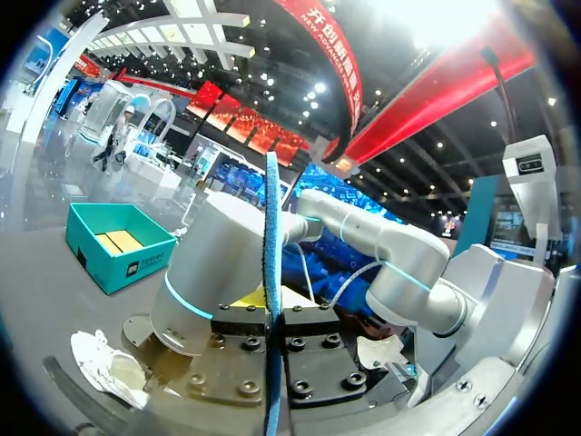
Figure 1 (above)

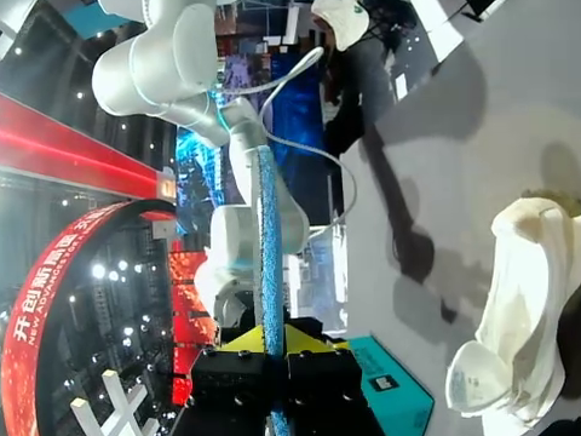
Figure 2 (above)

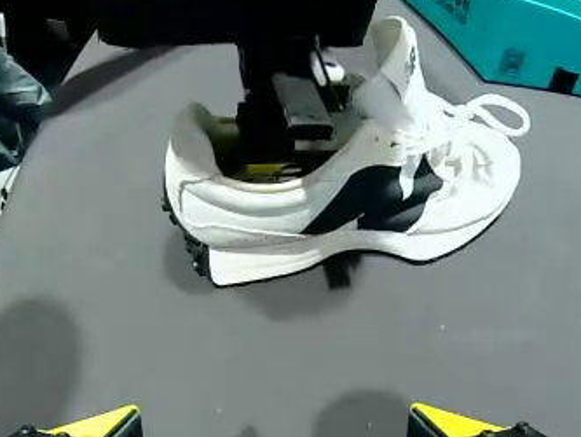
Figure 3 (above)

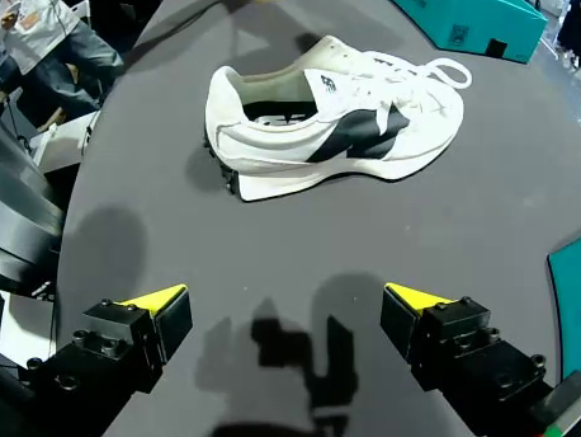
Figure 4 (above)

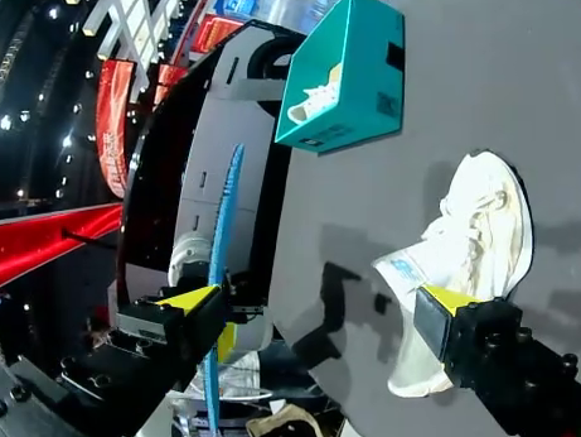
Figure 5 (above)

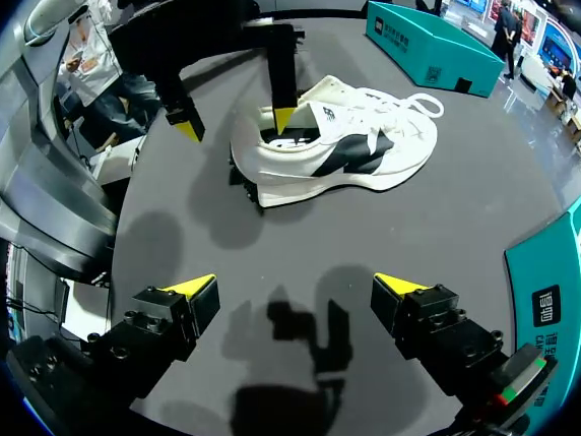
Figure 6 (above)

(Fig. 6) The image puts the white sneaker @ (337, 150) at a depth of 0.2 m.
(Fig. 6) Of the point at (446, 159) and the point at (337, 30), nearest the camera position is the point at (446, 159).
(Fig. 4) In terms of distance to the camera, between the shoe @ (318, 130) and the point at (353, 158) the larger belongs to the point at (353, 158).
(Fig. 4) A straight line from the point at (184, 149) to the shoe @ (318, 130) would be 0.2 m long.
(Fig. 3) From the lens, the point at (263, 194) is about 0.2 m away.
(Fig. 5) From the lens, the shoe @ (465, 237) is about 0.2 m away.
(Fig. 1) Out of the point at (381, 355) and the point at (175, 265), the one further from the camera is the point at (381, 355).
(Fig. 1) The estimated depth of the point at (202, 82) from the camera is 5.8 m.
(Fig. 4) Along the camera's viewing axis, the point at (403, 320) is 0.1 m out.
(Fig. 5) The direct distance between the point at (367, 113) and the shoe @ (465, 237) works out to 0.3 m.
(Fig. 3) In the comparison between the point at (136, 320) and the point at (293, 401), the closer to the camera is the point at (293, 401).
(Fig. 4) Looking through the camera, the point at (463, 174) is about 0.3 m away.
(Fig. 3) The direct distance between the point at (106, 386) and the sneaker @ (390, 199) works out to 0.2 m.
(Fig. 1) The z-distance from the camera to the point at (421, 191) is 6.2 m.
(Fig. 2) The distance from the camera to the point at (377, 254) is 0.7 m.
